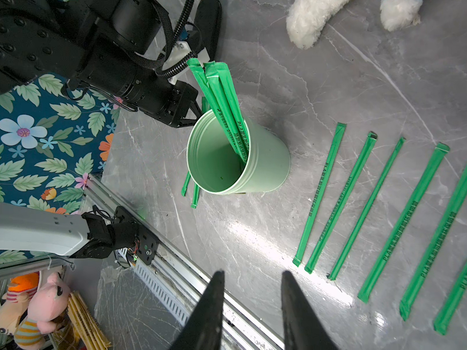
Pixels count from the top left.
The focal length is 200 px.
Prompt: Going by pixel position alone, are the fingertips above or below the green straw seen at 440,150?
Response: below

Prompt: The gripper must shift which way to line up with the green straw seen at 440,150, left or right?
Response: right

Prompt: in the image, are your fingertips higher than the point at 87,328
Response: yes

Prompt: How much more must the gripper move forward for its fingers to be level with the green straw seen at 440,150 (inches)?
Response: 7.5

